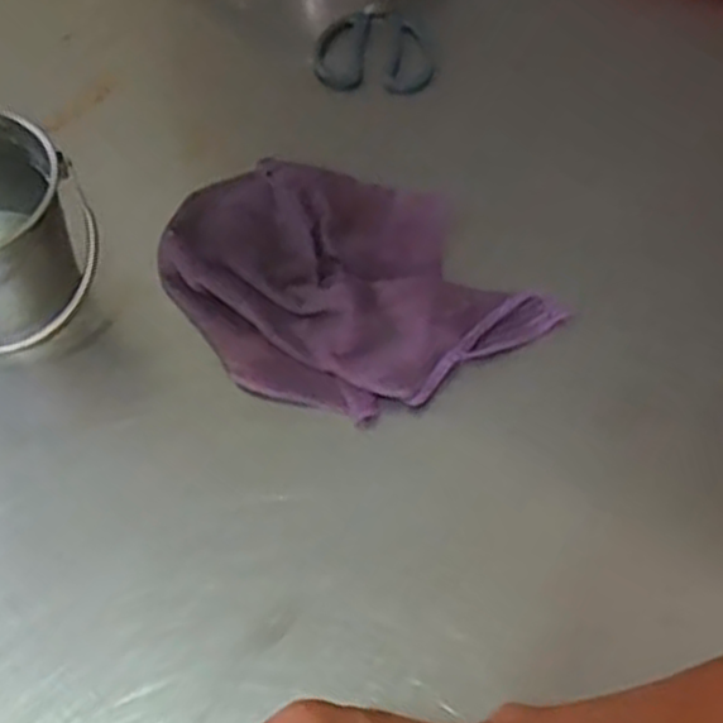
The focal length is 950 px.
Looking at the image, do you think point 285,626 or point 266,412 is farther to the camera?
point 266,412

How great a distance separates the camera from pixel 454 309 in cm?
72.9

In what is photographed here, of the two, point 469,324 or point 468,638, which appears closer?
point 468,638

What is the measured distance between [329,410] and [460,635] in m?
0.19

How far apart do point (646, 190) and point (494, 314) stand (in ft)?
2.86

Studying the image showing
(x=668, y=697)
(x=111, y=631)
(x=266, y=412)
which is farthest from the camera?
(x=266, y=412)

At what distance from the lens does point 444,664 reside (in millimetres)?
611

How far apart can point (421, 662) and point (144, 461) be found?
234mm

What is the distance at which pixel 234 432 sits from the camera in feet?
2.26

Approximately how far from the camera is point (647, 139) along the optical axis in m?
1.42

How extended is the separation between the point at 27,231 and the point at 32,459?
15.7 centimetres

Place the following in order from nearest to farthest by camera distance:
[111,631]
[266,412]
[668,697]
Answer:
1. [668,697]
2. [111,631]
3. [266,412]

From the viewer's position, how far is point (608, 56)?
1.34m

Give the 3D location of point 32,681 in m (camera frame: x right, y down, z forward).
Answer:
(-0.203, 0.198, 0.597)

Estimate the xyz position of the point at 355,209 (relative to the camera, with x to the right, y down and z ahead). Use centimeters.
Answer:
(-0.4, -12.1, 75.8)

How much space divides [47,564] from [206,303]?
221 mm

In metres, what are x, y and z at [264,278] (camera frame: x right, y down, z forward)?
(-0.074, -0.063, 0.734)

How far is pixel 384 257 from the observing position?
74.9 centimetres

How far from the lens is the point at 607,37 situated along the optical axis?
1315mm

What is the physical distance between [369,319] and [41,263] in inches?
9.42

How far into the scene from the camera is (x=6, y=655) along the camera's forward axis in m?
0.60

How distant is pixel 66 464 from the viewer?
26.44 inches
